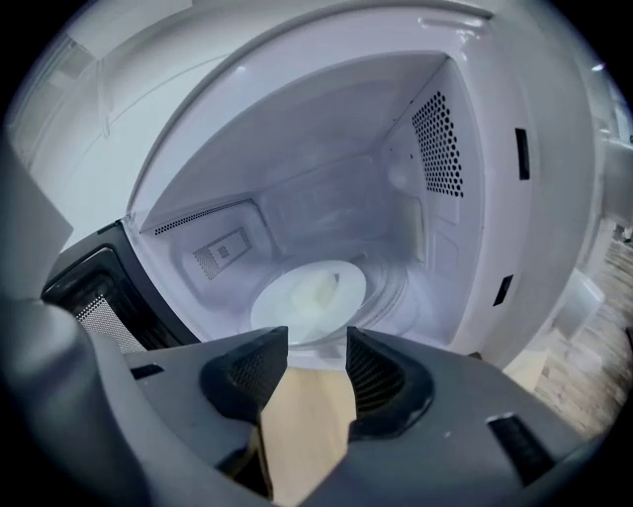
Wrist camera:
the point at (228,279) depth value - 256 mm
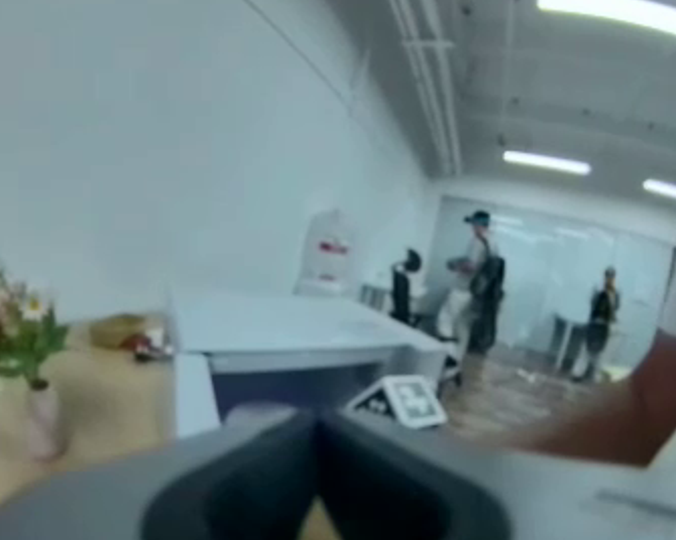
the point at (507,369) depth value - 3628 mm
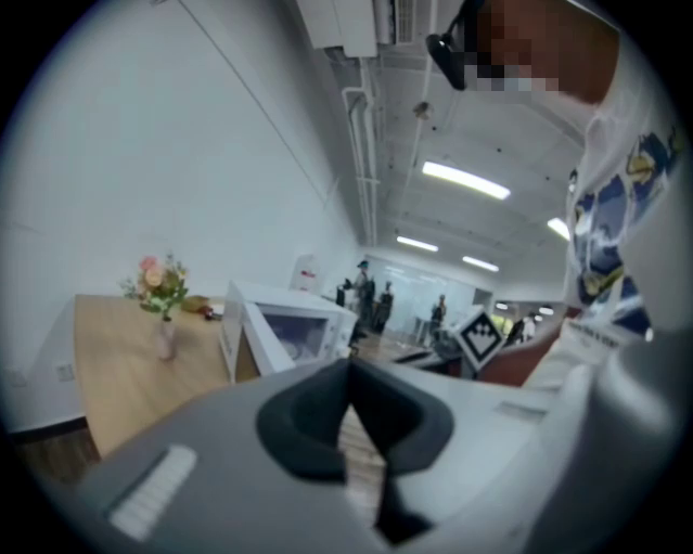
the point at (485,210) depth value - 3323 mm
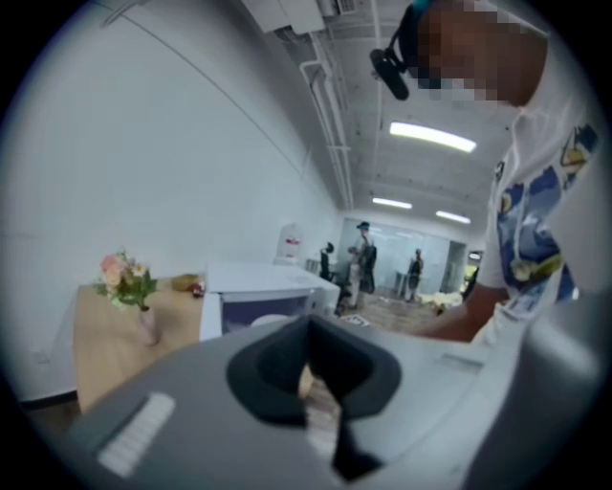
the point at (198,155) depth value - 794 mm
